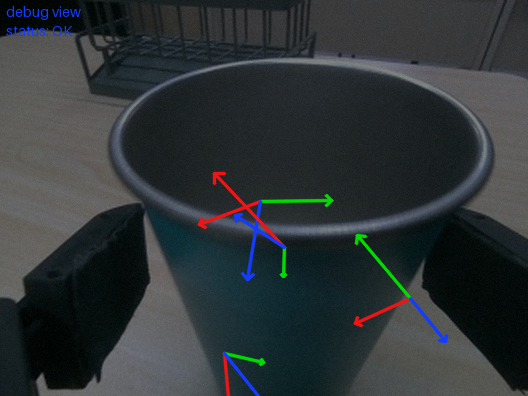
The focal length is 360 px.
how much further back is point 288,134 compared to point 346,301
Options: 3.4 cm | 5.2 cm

5.2 cm

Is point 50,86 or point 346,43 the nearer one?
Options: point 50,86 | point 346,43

point 50,86

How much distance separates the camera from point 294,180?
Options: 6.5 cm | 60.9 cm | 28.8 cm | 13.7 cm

13.7 cm

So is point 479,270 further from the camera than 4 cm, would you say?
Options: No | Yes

Yes

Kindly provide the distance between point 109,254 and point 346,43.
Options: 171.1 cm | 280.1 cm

171.1 cm

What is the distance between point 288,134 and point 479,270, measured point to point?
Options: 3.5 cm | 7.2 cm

7.2 cm

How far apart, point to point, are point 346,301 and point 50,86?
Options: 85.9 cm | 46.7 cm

46.7 cm

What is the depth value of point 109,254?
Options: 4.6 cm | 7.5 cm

7.5 cm

